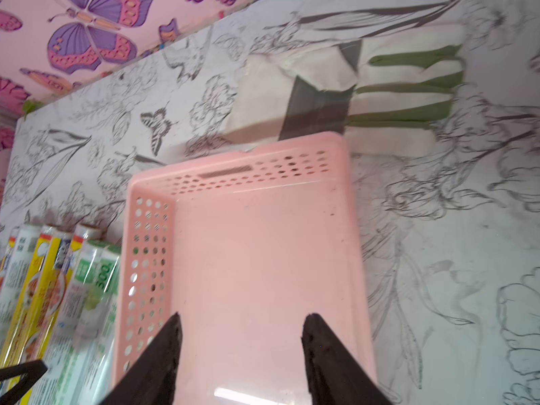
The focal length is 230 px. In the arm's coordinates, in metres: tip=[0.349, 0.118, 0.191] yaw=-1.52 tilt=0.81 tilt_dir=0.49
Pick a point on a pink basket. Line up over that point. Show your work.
Pink basket: pixel (241, 239)
Where the gripper would land: (309, 288)
Offset right in the image ~ -0.082 m
Offset up in the image ~ 0.050 m
Image right, in the arm's axes = (cos(yaw), sin(yaw)) = (cos(-1.52), sin(-1.52)) = (0.051, -0.999)
Image up, in the arm's axes = (-sin(yaw), cos(yaw)) = (0.999, 0.051)
Move = offset right * image right + offset up * image up = -0.082 * (0.051, -0.999) + 0.050 * (0.999, 0.051) = (0.046, 0.084) m
Target = tip + move = (0.349, 0.118) + (0.046, 0.084) = (0.395, 0.202) m
Distance to move = sqrt(0.046**2 + 0.084**2) = 0.096 m
Already lined up (within 0.02 m)? 0.096 >= 0.02, so no
